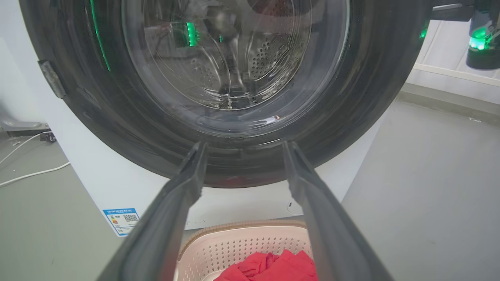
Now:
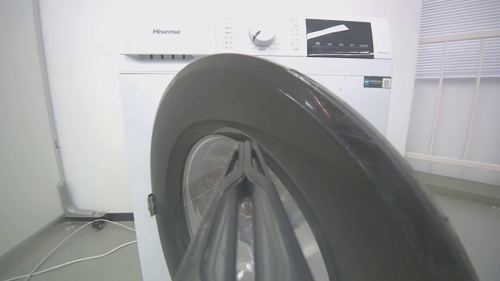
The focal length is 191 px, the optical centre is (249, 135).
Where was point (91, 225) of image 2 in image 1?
[39, 139]
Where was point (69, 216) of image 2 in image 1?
[11, 130]
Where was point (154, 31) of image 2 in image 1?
out of view
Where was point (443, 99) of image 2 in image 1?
out of view
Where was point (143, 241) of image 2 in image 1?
[63, 140]
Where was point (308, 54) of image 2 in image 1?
out of view
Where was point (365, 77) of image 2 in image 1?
out of view
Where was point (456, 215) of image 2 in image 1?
[435, 123]
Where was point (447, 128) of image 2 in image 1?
[449, 33]
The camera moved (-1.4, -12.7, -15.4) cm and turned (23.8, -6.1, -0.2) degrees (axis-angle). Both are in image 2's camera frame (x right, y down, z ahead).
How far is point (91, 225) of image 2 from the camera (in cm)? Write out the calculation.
Same point in image 1: (39, 139)
Lens distortion: too large to triangulate
Depth by eye ~ 101.2 cm
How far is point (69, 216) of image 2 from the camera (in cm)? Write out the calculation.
Same point in image 1: (11, 130)
Lens distortion: too large to triangulate
Depth by eye ~ 100.9 cm
